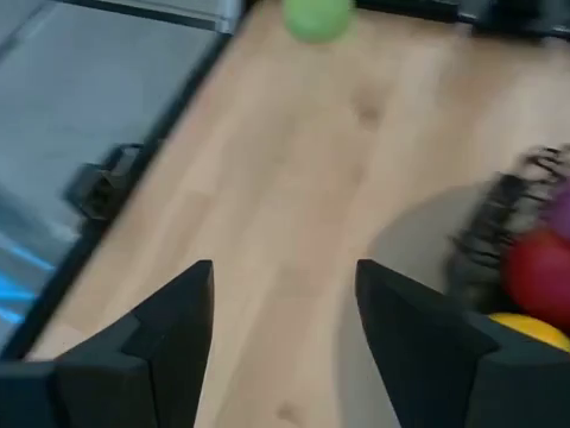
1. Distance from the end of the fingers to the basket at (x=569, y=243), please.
Roughly 27.5 cm
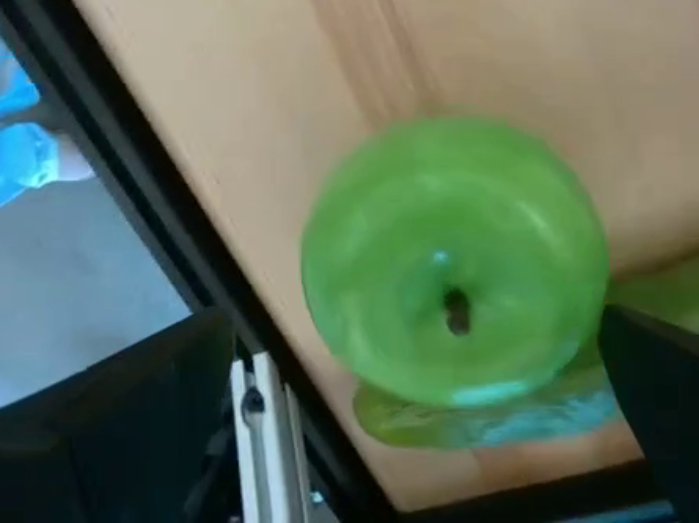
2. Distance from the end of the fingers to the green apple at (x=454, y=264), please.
Roughly 2.1 cm
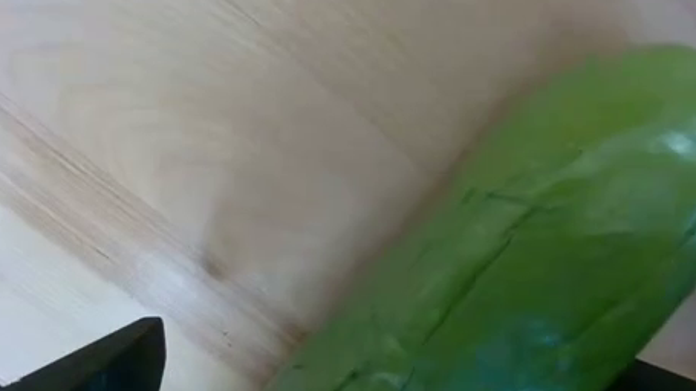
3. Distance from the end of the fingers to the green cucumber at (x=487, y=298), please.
Roughly 4.4 cm
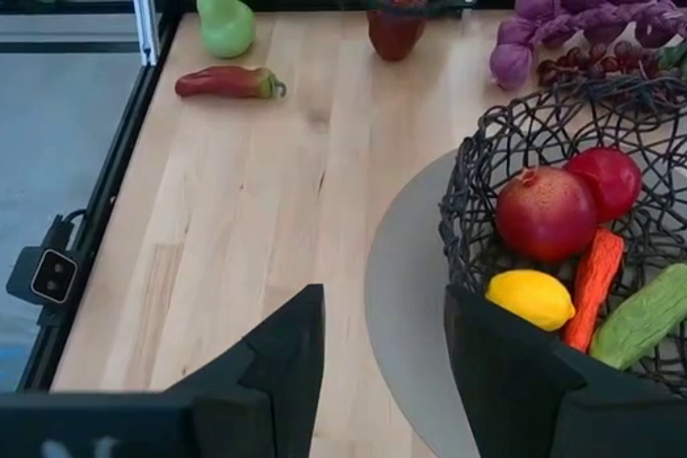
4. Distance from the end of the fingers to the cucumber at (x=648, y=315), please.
Roughly 32.4 cm
